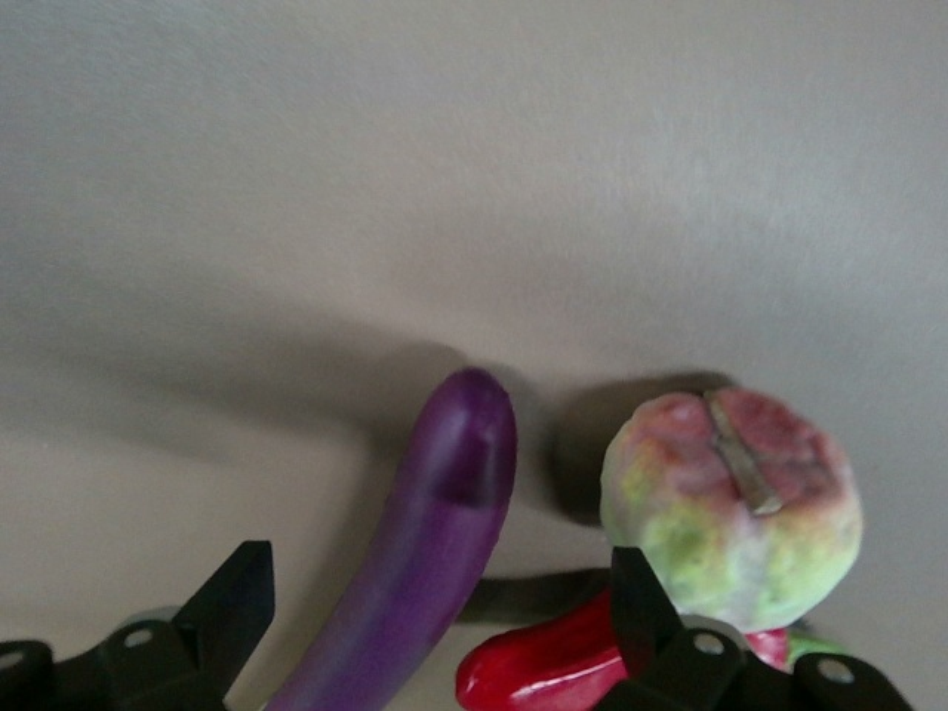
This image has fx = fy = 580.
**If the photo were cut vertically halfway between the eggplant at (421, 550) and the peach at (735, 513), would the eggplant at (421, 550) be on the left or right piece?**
Left

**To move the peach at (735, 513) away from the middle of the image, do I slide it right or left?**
Right

